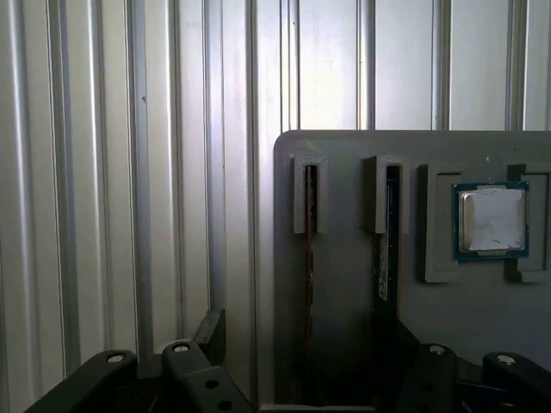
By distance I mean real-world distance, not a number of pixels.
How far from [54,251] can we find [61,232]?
0.036 ft

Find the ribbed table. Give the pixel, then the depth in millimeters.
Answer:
(129, 171), 177 millimeters

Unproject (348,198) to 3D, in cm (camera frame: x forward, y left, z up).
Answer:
(17.1, -3.6, 0.6)

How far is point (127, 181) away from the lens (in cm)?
17.7

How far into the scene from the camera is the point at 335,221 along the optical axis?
0.566 ft

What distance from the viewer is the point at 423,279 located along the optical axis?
6.84 inches

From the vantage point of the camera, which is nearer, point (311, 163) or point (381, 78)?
point (311, 163)

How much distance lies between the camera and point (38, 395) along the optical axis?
184 mm

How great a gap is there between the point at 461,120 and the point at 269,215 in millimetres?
111

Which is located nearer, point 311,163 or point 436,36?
point 311,163

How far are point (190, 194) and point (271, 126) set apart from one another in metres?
0.06

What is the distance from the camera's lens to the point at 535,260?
0.541ft

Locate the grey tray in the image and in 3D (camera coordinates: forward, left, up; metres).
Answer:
(344, 164), at (0.170, -0.034, 0.023)

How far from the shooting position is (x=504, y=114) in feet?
0.57

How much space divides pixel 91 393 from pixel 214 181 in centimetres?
11.5

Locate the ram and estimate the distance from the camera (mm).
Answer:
(384,249), 161 mm

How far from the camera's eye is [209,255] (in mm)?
180

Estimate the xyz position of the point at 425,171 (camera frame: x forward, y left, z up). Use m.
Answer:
(0.163, -0.072, 0.018)

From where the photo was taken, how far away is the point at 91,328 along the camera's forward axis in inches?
7.15
